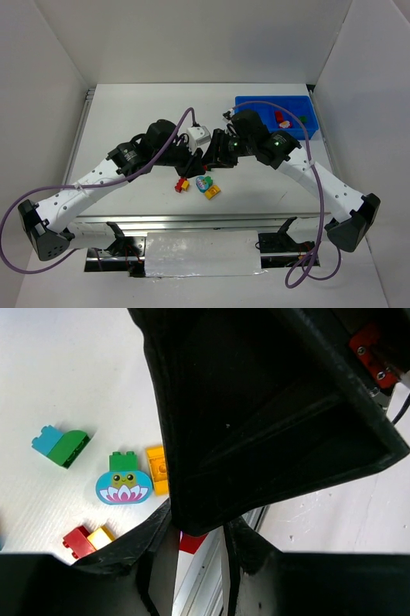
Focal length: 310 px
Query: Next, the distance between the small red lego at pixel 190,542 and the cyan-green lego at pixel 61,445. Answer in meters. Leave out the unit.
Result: 0.261
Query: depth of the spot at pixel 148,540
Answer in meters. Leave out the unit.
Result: 0.092
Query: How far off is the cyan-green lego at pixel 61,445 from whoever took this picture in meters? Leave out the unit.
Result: 0.344
